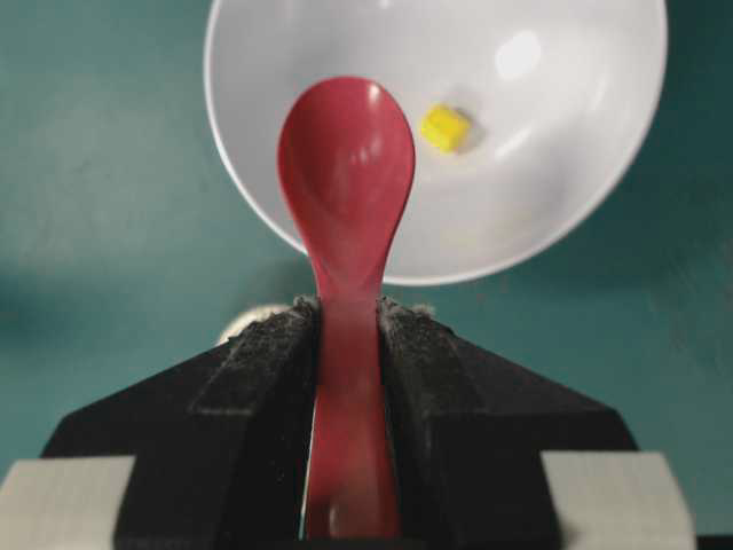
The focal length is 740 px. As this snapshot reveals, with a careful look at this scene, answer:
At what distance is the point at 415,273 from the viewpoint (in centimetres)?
25.5

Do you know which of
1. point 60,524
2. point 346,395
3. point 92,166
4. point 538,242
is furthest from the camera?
point 92,166

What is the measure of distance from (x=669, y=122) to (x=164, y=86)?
0.709 feet

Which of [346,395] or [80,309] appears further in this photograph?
[80,309]

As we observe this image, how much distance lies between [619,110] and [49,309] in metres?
0.276

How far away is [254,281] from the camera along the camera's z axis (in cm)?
33.5

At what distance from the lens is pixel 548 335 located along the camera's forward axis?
30.4cm

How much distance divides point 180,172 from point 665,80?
208 mm

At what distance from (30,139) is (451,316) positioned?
0.721 feet

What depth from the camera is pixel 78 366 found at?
1.193 feet

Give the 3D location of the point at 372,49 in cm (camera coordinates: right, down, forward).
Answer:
(0.4, -9.5, 30.0)

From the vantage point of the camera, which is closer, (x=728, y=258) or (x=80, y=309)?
(x=728, y=258)

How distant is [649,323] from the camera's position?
11.54 inches

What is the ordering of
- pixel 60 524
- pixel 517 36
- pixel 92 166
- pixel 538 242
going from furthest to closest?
pixel 92 166
pixel 517 36
pixel 538 242
pixel 60 524

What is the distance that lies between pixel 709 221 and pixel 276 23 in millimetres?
181

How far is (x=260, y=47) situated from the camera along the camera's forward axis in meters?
0.277

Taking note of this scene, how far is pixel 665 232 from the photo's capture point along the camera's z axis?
0.946ft

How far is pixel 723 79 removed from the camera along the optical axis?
10.95 inches

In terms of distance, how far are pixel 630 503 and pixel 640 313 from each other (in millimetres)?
237

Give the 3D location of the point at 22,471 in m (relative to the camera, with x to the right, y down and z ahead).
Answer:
(-0.035, 0.019, 0.076)

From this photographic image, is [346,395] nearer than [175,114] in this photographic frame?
Yes

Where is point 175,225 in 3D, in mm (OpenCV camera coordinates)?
(-86, -28, 343)

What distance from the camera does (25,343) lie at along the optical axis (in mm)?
370
